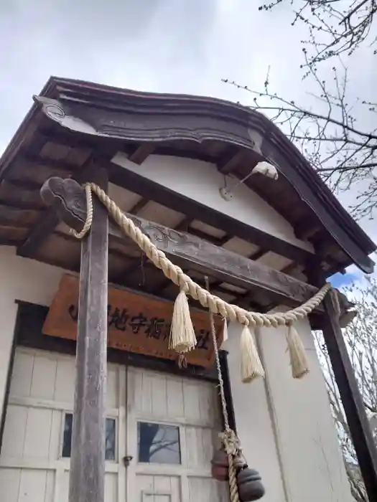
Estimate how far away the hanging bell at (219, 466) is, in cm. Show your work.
Edge pixels: (220, 447), (221, 480)
Physical size ≈ 23.5 cm
Size in the image = √((221 − 220)² + (480 − 447)²) = 33 px
Focal length ≈ 420 px
Distance = focal length × physical size / size in the image = 420 × 23.5 / 33 = 299.1 cm
